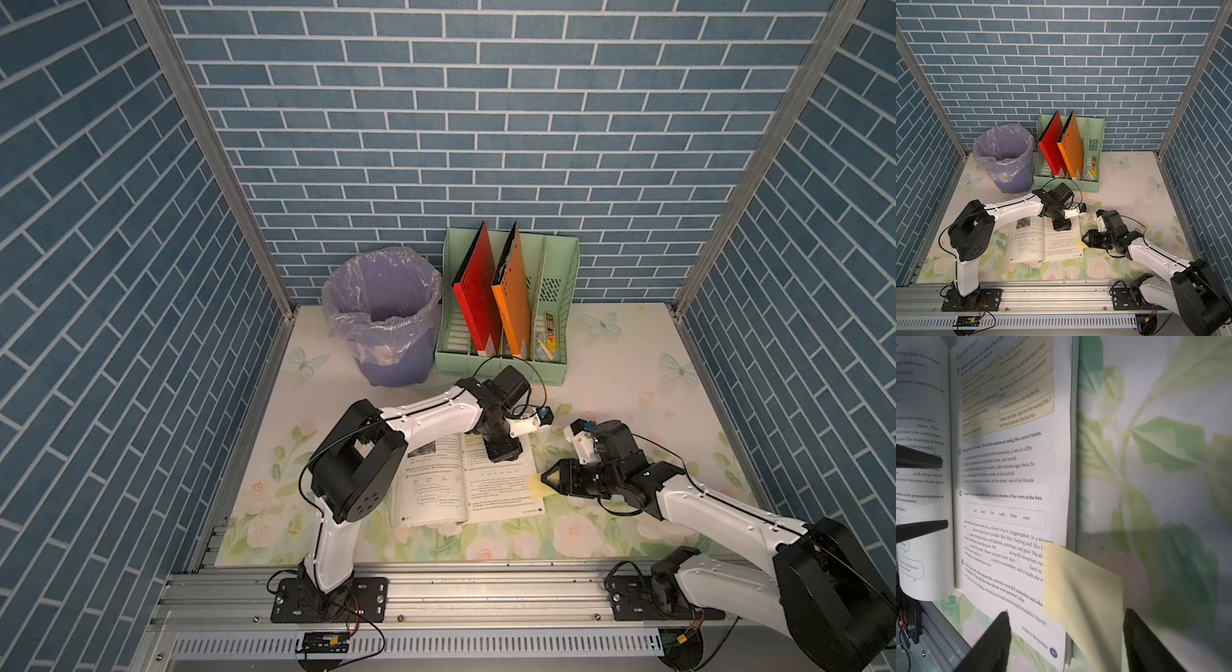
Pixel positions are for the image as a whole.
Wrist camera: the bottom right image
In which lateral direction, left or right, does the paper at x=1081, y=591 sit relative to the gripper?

right

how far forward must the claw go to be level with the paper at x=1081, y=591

1.0 inches

